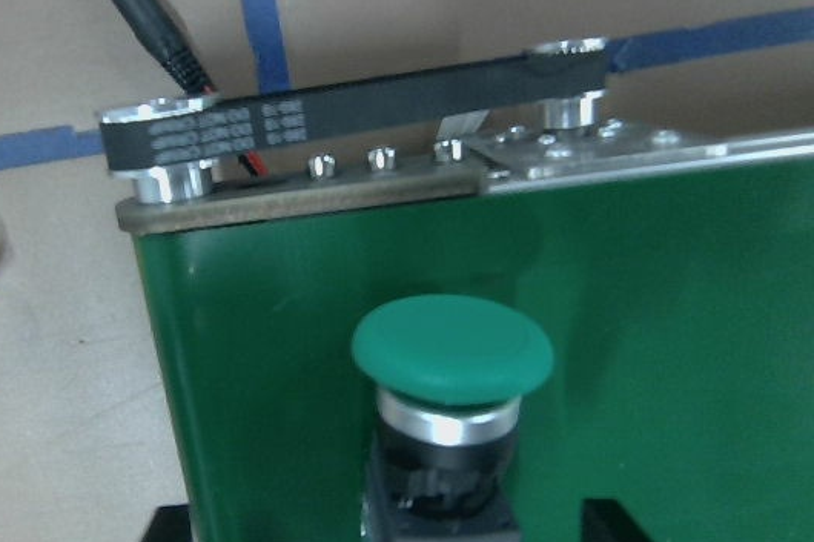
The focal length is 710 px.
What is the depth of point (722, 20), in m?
0.216
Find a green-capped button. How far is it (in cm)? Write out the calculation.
Position in the image: (440, 350)
Edge pixels: (352, 350), (552, 350)
Size in the image = 552 - 352 = 200 px
Actual size ~ 4.2 cm
Depth = focal length * actual size / size in the image = 710 * 4.2 / 200 = 14.9 cm
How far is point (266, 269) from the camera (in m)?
0.157
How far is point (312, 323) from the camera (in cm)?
16.2
